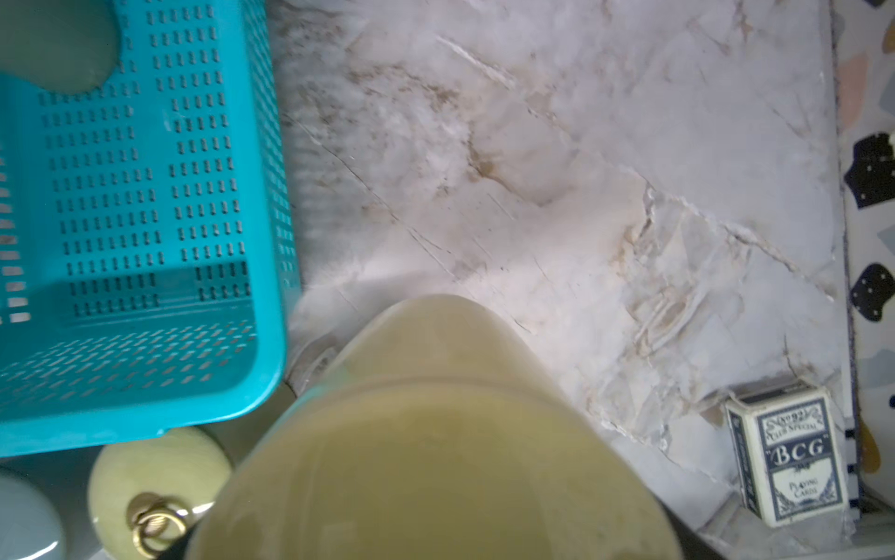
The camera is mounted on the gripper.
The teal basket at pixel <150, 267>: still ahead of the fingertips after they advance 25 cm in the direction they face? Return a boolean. false
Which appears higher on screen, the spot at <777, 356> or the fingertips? the spot at <777, 356>
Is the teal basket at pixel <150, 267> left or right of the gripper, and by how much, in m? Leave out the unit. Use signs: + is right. -0.226
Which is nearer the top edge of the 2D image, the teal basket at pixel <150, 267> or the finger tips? the teal basket at pixel <150, 267>
